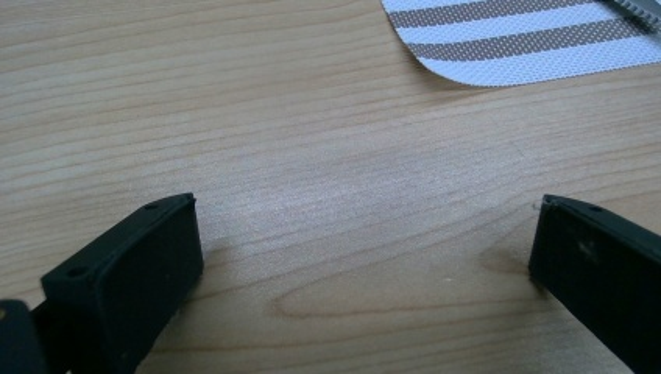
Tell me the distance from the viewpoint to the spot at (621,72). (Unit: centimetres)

approximately 12.9 centimetres

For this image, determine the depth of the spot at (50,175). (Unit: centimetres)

approximately 11.0 centimetres

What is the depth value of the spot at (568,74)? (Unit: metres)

approximately 0.128 metres

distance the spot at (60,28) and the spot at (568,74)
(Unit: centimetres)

approximately 20.5 centimetres

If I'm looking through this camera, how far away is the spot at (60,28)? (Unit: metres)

approximately 0.140 metres

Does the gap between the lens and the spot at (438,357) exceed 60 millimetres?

yep

